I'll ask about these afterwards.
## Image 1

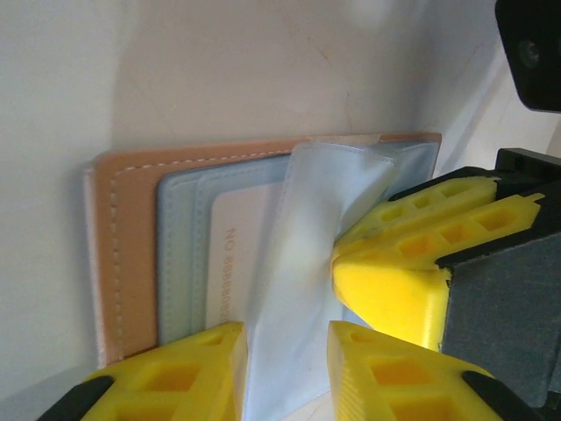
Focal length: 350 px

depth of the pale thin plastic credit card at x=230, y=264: 3.5 in
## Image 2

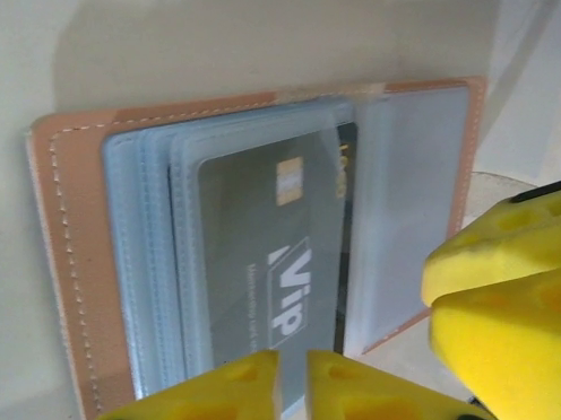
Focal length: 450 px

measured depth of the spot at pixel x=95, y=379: 3.9 in
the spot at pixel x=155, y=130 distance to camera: 3.5 in
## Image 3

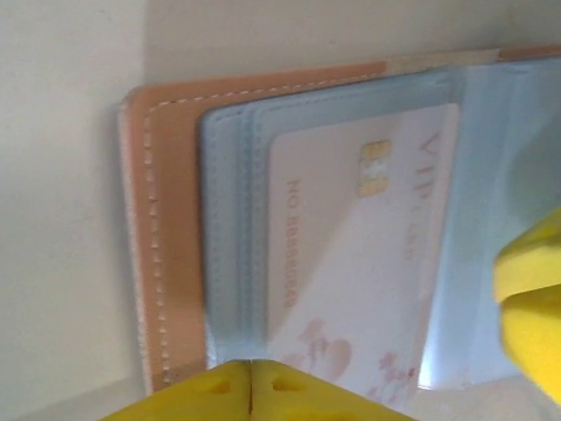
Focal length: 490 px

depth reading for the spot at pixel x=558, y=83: 5.1 in
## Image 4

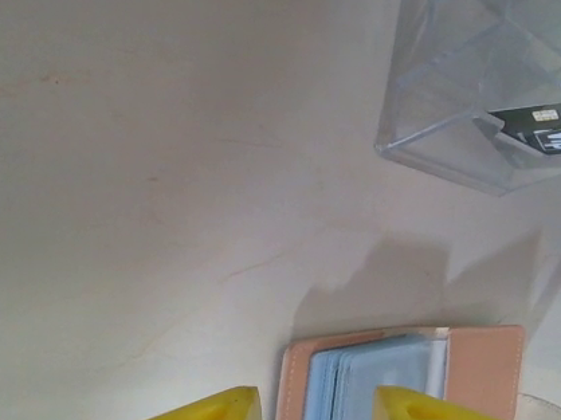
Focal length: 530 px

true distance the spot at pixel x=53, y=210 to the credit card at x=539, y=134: 8.0 in
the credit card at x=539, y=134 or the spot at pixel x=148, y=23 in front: the spot at pixel x=148, y=23
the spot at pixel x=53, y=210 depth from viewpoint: 6.1 in
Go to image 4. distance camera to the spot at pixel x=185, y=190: 7.0 in
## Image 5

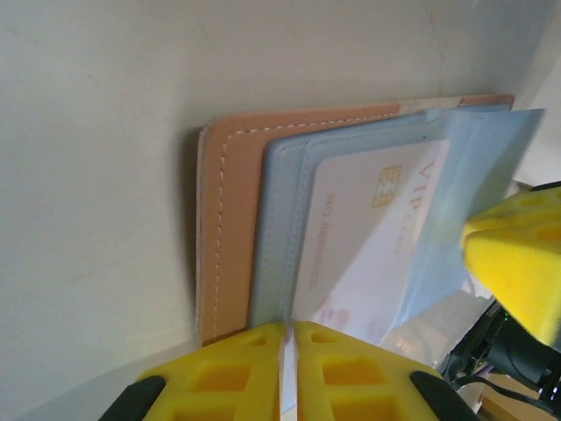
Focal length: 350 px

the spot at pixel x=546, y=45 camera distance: 6.9 in
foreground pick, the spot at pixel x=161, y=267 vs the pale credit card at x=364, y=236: the spot at pixel x=161, y=267
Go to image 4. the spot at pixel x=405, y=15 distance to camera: 9.2 in
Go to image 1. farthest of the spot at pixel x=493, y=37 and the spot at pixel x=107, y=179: the spot at pixel x=493, y=37
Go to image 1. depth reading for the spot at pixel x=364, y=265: 4.2 in
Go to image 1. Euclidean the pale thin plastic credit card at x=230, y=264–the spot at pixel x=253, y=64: 1.9 in
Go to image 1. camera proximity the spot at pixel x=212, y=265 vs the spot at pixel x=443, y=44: the spot at pixel x=212, y=265
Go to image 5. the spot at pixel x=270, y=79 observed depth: 2.7 in
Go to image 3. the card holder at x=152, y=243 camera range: 3.3 in
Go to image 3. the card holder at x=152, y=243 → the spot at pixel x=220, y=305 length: 0.8 in
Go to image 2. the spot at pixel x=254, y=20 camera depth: 4.2 in
